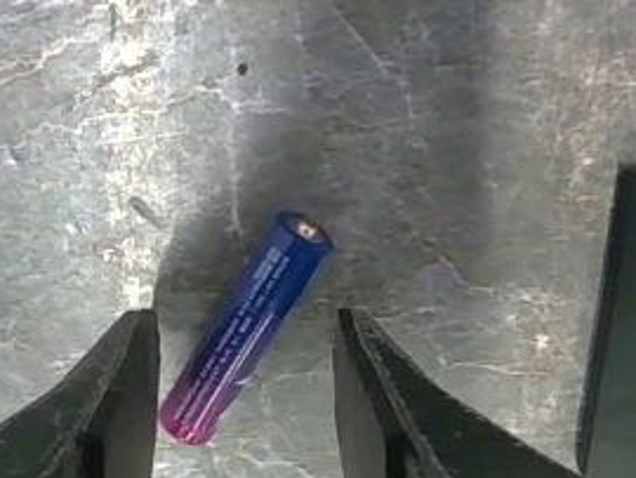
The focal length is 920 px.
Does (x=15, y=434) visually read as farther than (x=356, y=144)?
No

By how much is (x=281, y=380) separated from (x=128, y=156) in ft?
0.152

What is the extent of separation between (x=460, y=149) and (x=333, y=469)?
0.062 meters

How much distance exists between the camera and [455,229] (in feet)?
0.479

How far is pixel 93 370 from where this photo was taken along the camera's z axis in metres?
0.116

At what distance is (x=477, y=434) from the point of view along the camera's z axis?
0.097 metres

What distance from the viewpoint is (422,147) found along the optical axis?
0.465 feet

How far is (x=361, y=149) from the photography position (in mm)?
143

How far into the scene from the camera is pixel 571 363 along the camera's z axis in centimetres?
15.3

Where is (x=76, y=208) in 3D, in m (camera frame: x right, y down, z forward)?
(-0.040, -0.005, 0.150)

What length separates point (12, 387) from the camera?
164 millimetres

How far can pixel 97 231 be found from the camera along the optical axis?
0.497 ft

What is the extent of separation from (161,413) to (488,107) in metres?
0.074

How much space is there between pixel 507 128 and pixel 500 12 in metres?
0.017

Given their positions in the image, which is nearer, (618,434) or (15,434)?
(15,434)

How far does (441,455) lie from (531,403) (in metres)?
0.070

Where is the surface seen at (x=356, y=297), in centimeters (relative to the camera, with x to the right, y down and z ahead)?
(0.6, 1.0, 15.2)

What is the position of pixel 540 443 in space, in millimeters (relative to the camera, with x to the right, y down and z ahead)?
(37, 35, 159)

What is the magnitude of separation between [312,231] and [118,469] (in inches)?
1.97

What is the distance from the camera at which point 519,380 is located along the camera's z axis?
0.155 meters
